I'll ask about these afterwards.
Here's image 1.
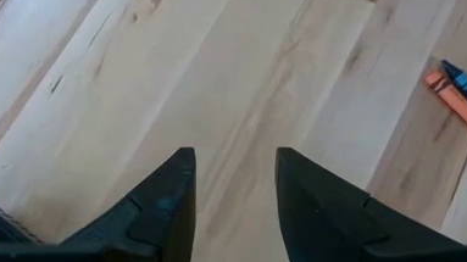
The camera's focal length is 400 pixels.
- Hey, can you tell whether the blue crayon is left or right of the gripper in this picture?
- right
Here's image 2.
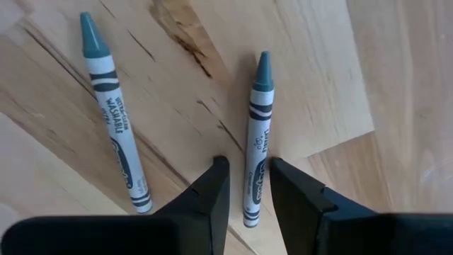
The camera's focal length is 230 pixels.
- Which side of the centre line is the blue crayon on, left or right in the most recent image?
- left
